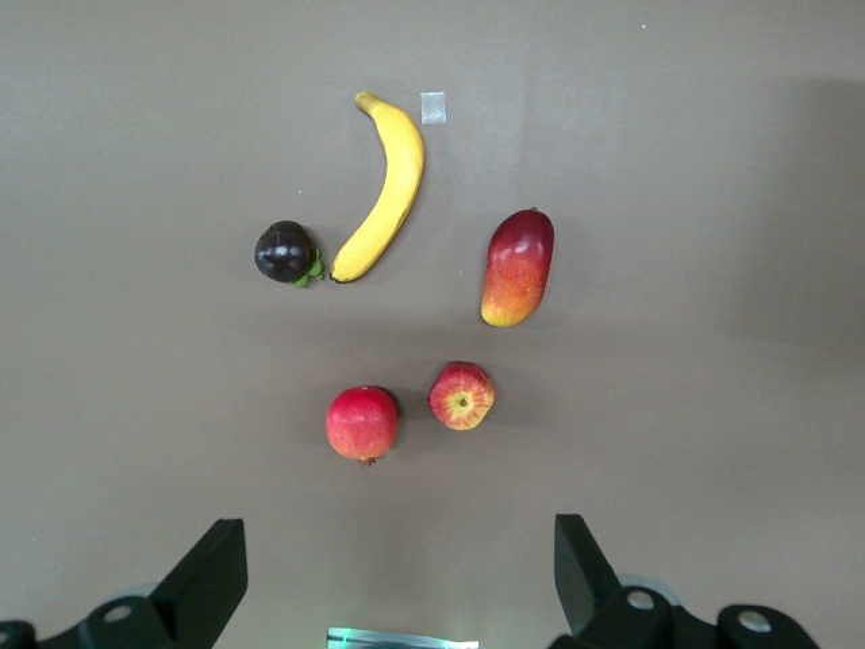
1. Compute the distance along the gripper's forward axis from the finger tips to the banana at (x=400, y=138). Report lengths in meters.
Approximately 0.366 meters.
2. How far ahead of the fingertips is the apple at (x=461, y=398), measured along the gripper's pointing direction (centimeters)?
Something like 37.2 centimeters.
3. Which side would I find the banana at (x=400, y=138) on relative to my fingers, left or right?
Easy: left.
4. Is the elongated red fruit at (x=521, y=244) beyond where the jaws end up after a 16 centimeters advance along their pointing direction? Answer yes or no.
Yes.
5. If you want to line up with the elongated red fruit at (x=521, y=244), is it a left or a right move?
Looks like right.
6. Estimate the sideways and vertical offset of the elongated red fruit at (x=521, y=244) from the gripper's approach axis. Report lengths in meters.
Move 0.091 meters to the right and 0.115 meters up.
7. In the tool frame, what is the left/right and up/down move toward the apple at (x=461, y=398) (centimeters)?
The alignment correction needed for the apple at (x=461, y=398) in the tool frame is 3.5 centimeters to the right and 4.0 centimeters down.
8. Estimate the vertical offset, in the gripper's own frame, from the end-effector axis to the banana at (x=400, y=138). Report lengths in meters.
The gripper's vertical error to the banana at (x=400, y=138), expressed in its own frame, is 0.218 meters up.
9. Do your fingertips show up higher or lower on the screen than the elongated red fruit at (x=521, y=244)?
In the picture, the fingertips appear lower than the elongated red fruit at (x=521, y=244).
